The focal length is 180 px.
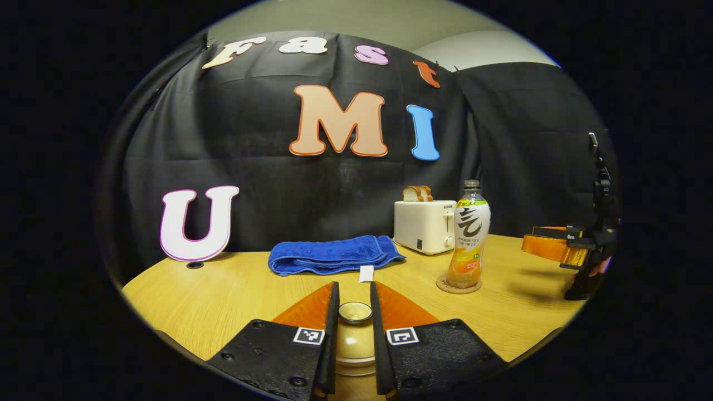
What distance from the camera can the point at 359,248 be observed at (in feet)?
1.624

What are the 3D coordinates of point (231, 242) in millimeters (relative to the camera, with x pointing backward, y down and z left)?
(-503, 165, 446)

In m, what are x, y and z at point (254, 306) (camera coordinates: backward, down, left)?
(-0.208, 0.194, 0.168)

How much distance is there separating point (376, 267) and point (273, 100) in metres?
0.711

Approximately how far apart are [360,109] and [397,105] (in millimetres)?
199

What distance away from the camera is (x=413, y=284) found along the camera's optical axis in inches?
11.74

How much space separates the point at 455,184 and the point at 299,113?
76.3 centimetres

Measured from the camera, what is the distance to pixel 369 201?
2.216 ft

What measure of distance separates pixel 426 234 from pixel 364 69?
85.3cm

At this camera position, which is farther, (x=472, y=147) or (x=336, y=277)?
(x=472, y=147)

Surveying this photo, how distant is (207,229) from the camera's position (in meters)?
0.444

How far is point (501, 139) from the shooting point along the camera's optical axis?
659 mm

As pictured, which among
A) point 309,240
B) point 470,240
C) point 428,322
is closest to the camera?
point 428,322

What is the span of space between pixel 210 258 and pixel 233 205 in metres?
0.226

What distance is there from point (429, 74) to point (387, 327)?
48.33 inches

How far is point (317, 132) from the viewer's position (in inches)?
22.91

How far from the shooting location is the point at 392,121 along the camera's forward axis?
682 millimetres

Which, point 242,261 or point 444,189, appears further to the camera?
point 444,189

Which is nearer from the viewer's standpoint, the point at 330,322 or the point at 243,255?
the point at 330,322

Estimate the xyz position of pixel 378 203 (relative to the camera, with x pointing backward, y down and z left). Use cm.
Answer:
(-68.5, 0.7, -8.2)

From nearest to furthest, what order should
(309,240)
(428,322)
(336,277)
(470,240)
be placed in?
1. (428,322)
2. (470,240)
3. (336,277)
4. (309,240)

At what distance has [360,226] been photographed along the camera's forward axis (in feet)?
2.188

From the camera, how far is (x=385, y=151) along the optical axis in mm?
675
